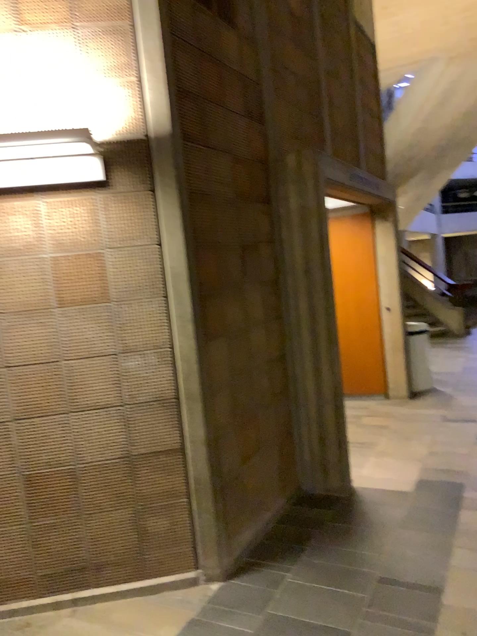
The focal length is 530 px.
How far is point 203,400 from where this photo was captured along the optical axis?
2.60 meters

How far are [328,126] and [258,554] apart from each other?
11.1ft

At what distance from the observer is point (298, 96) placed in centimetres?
396

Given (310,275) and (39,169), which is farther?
(310,275)

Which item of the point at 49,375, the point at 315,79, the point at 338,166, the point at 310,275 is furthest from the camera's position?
the point at 315,79

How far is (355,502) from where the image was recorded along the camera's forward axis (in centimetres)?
338

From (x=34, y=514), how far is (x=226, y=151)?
83.5 inches

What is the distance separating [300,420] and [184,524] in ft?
3.98

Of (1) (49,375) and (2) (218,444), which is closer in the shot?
(1) (49,375)

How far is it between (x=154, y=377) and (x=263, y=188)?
1484mm

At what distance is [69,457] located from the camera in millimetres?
2545

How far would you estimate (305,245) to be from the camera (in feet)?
11.2

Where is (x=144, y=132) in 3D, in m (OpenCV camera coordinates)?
(-0.44, -0.85, 2.50)

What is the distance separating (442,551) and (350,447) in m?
1.60

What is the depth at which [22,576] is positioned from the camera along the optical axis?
8.41 ft

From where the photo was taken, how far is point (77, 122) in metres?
2.44

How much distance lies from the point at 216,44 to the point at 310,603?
289 centimetres

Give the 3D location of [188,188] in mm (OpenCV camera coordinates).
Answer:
(-239, -601, 2604)

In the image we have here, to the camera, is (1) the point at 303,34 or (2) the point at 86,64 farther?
(1) the point at 303,34

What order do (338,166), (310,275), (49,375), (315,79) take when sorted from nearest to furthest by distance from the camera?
(49,375)
(310,275)
(338,166)
(315,79)

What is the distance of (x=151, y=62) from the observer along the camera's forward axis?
96.4 inches

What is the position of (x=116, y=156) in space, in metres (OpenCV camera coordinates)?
(-0.57, -0.73, 2.49)

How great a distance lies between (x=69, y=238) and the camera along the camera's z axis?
2.48 m
